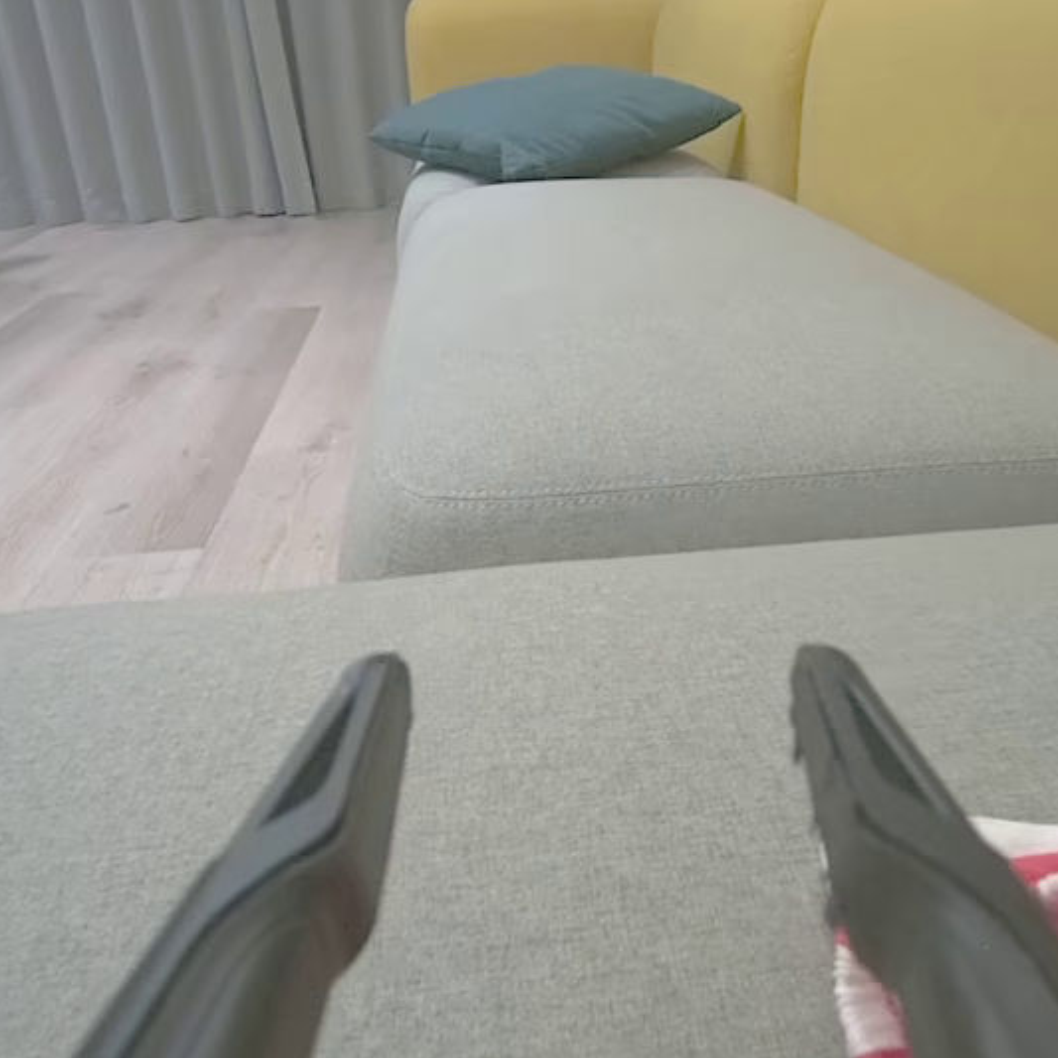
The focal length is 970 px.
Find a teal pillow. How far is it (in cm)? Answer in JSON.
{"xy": [564, 120], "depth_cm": 154.1}
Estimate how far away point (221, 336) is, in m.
2.078
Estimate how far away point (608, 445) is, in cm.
59.1
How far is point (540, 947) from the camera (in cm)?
23.0
